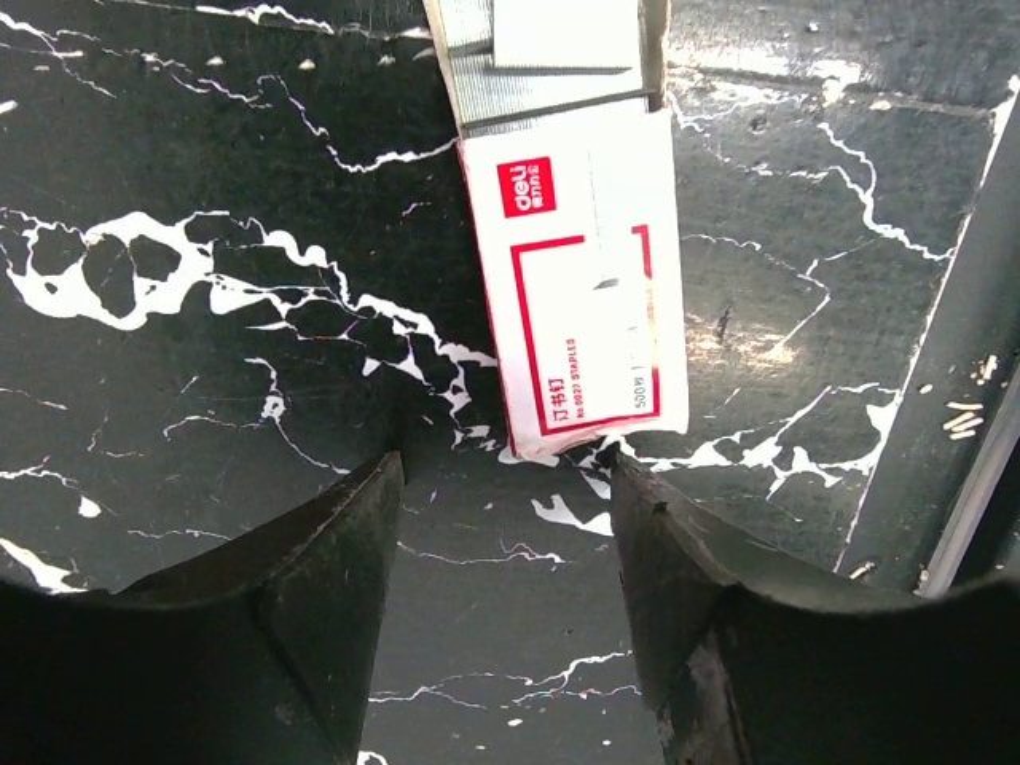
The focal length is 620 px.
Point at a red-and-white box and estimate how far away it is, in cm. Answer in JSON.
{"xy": [576, 211], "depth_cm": 11.7}
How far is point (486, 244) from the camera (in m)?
0.119
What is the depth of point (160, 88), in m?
0.118
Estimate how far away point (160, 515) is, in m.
0.157
